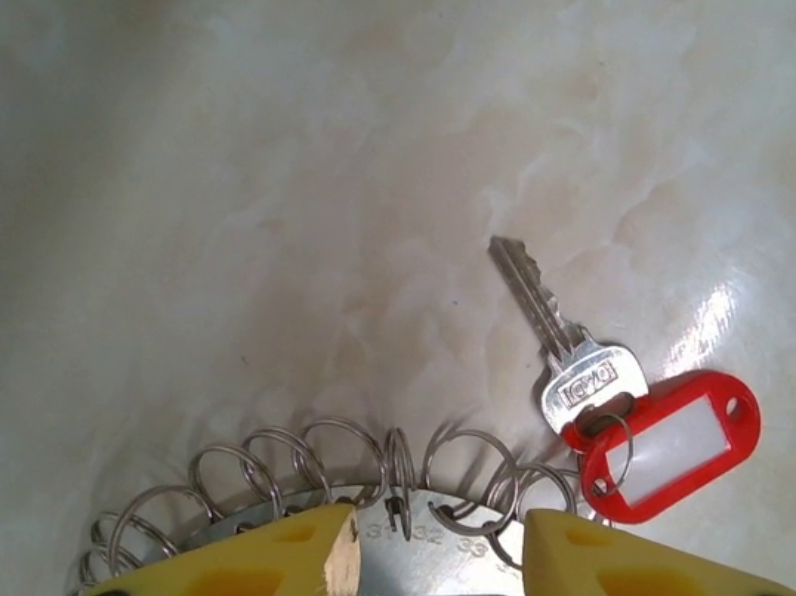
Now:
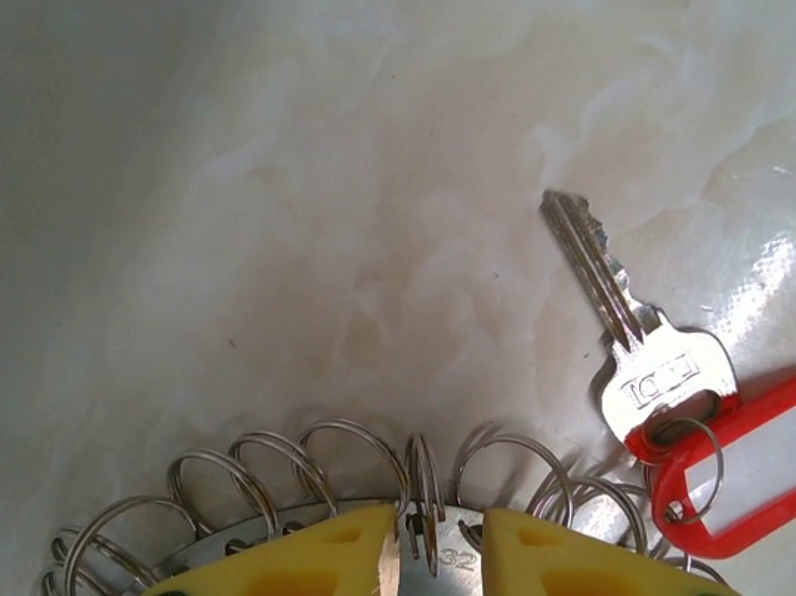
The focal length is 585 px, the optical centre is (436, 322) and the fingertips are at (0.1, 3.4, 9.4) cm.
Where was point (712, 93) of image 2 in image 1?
[616, 162]
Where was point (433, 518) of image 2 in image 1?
[408, 500]
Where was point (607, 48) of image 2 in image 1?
[536, 128]
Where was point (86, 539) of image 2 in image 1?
[124, 521]
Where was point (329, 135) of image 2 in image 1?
[323, 195]
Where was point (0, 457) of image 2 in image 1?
[48, 456]
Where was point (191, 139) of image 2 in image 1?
[213, 199]
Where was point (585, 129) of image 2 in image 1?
[521, 189]
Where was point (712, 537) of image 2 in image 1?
[629, 506]
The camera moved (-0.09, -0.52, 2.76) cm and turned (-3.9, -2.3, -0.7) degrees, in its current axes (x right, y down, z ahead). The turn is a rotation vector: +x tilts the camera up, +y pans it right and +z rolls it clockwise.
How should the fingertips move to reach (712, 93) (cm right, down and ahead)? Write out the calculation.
In image 1: (616, 162)
Lens distortion: small
With the camera's turn undone = (616, 162) rotated by (3.9, 2.3, 0.7) degrees = (649, 118)
Shift in x = 649 - 712 = -63 px
Pixels from centre = 649 - 436 = 213 px
Depth = (focal length × move right - pixels from centre × move ahead) / shift = (585 × (-0.09) - 213 × 2.76) / (-63) = (-52.65 - 587.88) / (-63) = -640.53 / (-63) = 10.2 cm
Right of the camera = (x - centre x) × depth / focal length = (712 - 436) × 10.2 / 585 = 4.8 cm
Down from the camera = (y - centre y) × depth / focal length = (93 - 322) × 10.2 / 585 = -4.0 cm
Offset = (right, down, depth) - fingertips = (4.8, -4.0, 10.2) - (0.1, 3.4, 9.4) = (4.7, -7.4, 0.8) cm
Is that point where the fingertips would close? no
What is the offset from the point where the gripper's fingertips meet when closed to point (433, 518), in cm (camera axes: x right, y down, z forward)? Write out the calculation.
In image 1: (408, 500)
Lens distortion: small
With the camera's turn undone = (408, 500) rotated by (3.9, 2.3, 0.7) degrees = (430, 457)
Shift in y = 457 - 518 = -61 px
Pixels from centre = 457 - 322 = 135 px
Depth = (focal length × move down - pixels from centre × move ahead) / shift = (585 × (-0.52) - 135 × 2.76) / (-61) = (-304.2 - 372.6) / (-61) = -676.8 / (-61) = 11.1 cm
Right of the camera = (x - centre x) × depth / focal length = (433 - 436) × 11.1 / 585 = -0.1 cm
Down from the camera = (y - centre y) × depth / focal length = (518 - 322) × 11.1 / 585 = 3.7 cm
Offset = (right, down, depth) - fingertips = (-0.1, 3.7, 11.1) - (0.1, 3.4, 9.4) = (-0.2, 0.3, 1.7) cm
Is that point where the fingertips would close? maybe
